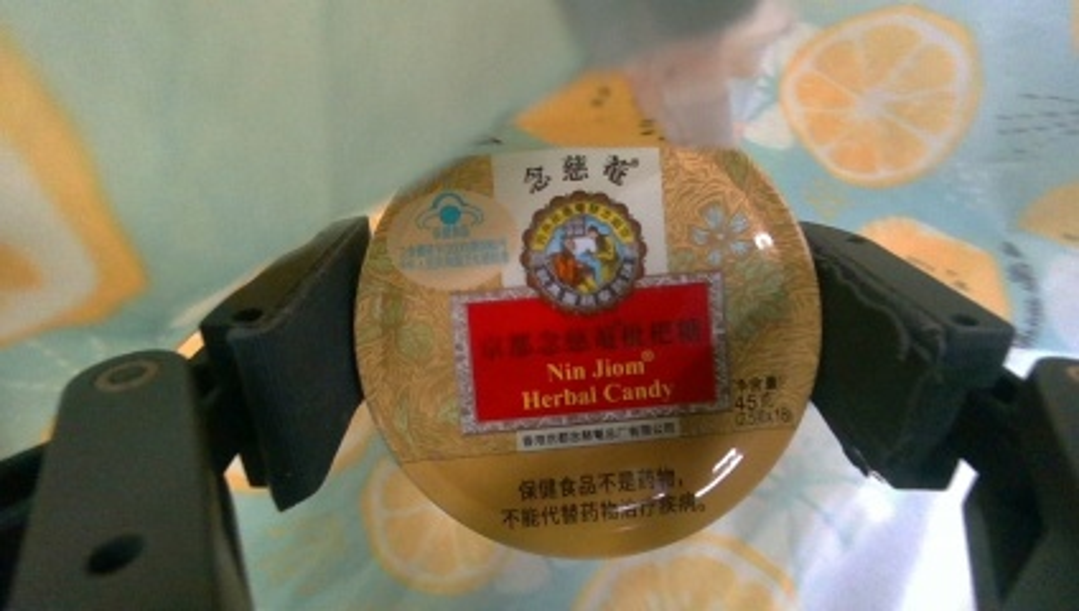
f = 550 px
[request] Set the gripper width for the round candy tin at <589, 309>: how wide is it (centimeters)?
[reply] 6 cm, roughly.
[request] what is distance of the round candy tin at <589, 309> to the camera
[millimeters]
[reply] It's about 75 mm away.
